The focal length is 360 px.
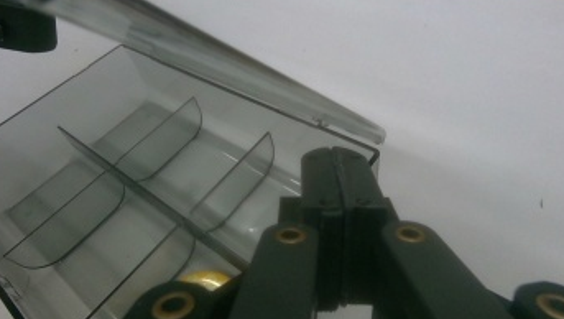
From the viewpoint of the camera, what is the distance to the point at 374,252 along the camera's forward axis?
7.4 cm

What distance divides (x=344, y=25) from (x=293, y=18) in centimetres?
4.6

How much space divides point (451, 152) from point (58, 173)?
234mm

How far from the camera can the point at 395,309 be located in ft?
0.210

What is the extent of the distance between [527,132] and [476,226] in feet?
0.224

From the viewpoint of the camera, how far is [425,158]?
0.188 meters

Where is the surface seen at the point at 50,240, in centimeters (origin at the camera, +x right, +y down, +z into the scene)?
(-12.4, 4.4, 19.7)

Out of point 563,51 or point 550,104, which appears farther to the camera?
point 563,51

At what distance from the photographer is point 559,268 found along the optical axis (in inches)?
5.59

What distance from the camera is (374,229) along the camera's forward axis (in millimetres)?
77

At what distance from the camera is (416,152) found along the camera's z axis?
19.1cm

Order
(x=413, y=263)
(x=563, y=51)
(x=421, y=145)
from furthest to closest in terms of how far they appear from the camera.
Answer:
(x=563, y=51) > (x=421, y=145) > (x=413, y=263)

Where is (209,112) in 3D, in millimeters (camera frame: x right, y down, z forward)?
(-43, -28, 215)

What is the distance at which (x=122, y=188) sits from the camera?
0.210 metres

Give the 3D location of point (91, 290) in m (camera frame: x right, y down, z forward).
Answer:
(-0.091, 0.062, 0.175)

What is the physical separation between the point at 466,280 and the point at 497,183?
0.138 m

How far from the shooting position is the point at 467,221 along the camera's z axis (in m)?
0.162

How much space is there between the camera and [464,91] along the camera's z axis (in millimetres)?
213

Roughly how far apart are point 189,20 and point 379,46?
17.7cm

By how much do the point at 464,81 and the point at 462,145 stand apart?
5.4 cm

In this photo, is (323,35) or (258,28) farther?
(258,28)

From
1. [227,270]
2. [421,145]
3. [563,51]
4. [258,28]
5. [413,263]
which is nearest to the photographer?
[413,263]

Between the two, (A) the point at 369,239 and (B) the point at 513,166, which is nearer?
(A) the point at 369,239
